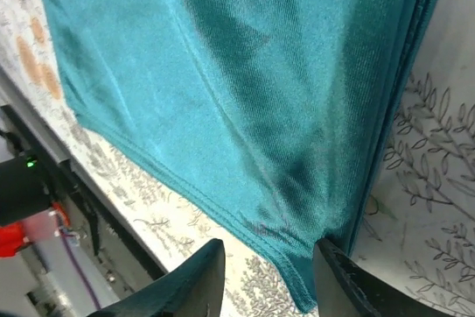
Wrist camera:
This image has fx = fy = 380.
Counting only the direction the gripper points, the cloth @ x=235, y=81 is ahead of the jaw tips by 4.3 centimeters.
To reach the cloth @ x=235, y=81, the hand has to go left.
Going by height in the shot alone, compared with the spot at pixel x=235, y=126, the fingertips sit lower.
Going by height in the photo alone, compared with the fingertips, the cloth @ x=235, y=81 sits higher.
